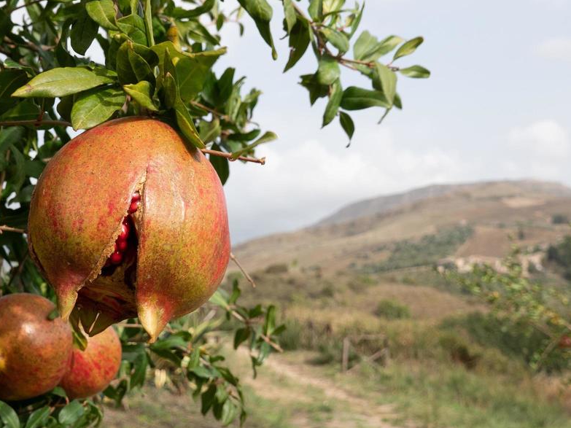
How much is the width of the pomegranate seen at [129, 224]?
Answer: Best guess: 10.3 cm.
